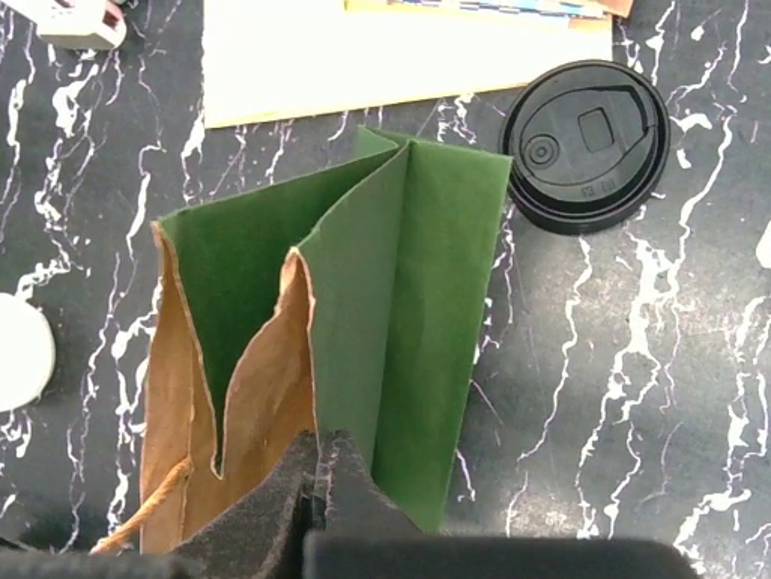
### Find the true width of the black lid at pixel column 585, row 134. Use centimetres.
8.6 cm

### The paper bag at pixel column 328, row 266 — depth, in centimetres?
14.5 cm

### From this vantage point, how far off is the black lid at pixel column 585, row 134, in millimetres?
341 mm

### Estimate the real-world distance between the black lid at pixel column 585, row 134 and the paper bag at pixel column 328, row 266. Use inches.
10.0 in

